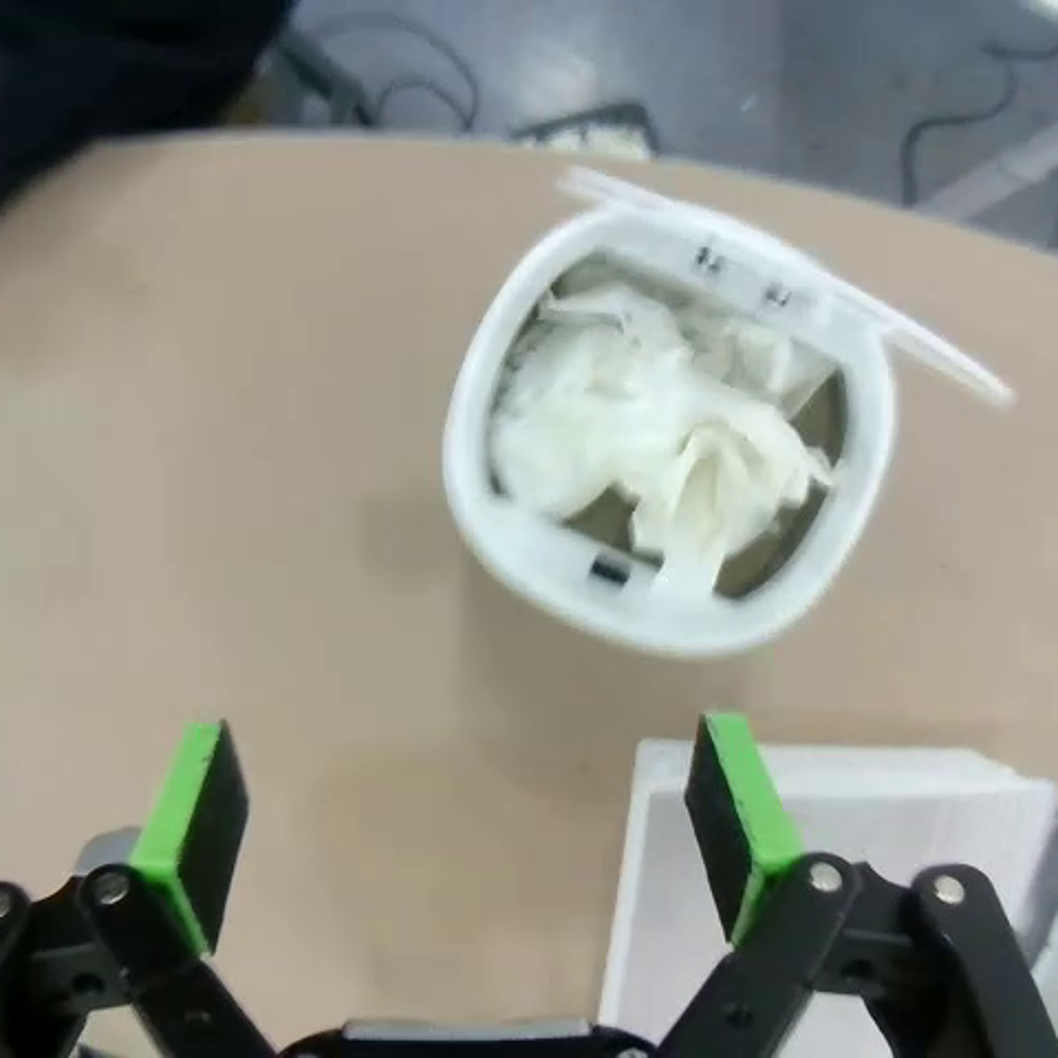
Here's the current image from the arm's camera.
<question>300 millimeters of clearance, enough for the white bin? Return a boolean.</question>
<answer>true</answer>
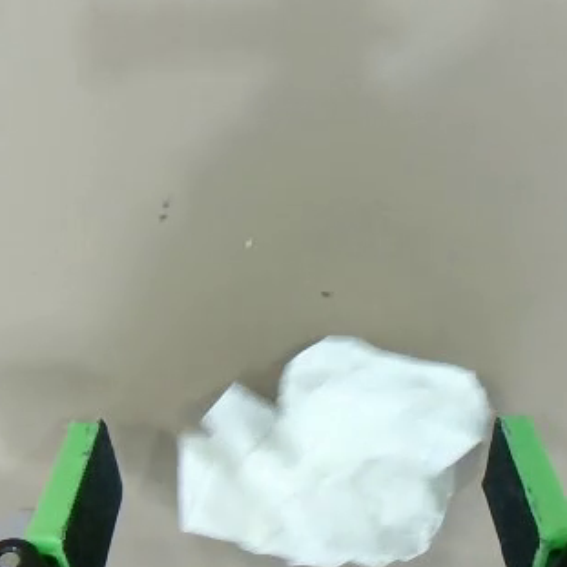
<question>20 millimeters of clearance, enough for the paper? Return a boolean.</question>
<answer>false</answer>
